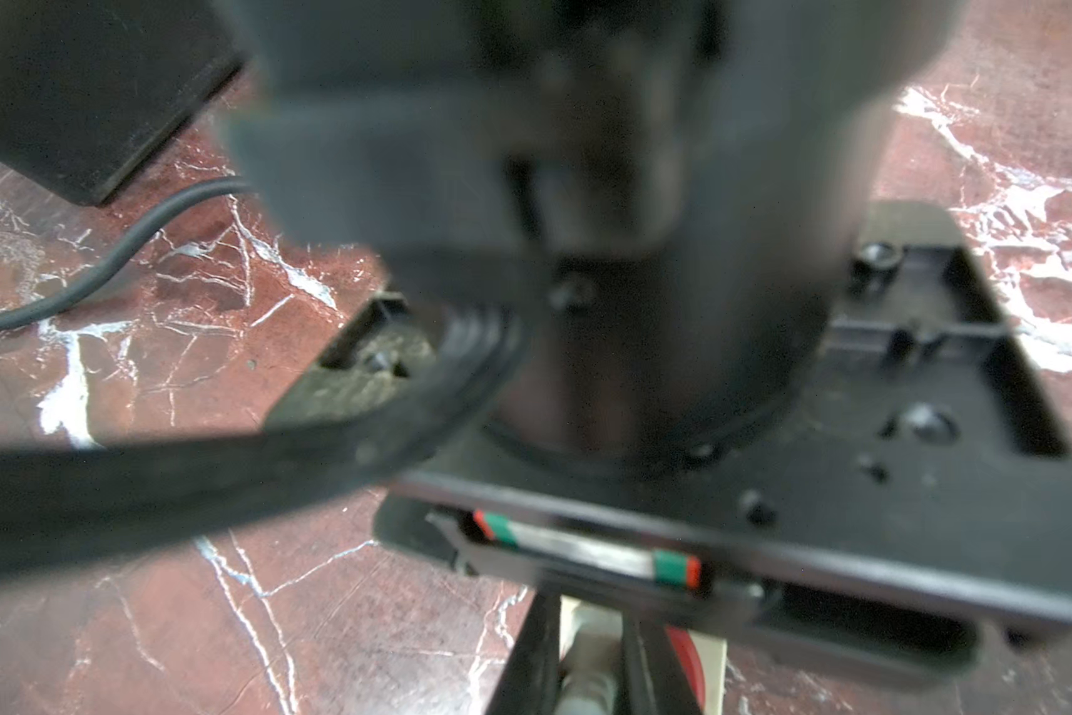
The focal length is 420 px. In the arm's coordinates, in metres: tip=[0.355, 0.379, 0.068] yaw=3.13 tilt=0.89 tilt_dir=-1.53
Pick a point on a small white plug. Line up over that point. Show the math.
Small white plug: pixel (586, 690)
Spot straight below the gripper: (605, 601)
Gap right in the picture ≈ 0.001 m
Gap up in the picture ≈ -0.009 m
Picture right, in the arm's axes = (cos(yaw), sin(yaw)) = (cos(3.13), sin(3.13)) = (-1.000, 0.012)
Picture up, in the arm's axes = (-sin(yaw), cos(yaw)) = (-0.012, -1.000)
Move = gap right · picture right + gap up · picture up = 0.001 · (-1.000, 0.012) + (-0.009) · (-0.012, -1.000) = (-0.001, 0.009) m
New position = tip + move = (0.355, 0.379) + (-0.001, 0.009) = (0.354, 0.388) m
Length of the move = √((-0.001)² + 0.009²) = 0.009 m
Lined up before moving (within 0.02 m)? 0.009 < 0.02, so yes
